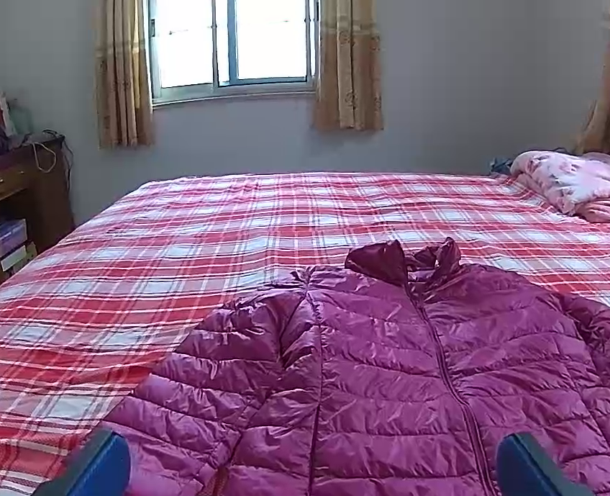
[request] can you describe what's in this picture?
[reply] a purple puffer jacket is spread out on a bed with a red and white plaid sheet, with a window and patterned curtains behind it and a gripper's tips at the bottom edge.
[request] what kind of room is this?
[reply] a bedroom
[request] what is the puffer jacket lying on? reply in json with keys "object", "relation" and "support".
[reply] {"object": "puffer jacket", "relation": "on", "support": "bed"}
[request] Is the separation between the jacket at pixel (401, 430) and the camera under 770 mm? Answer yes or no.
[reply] yes
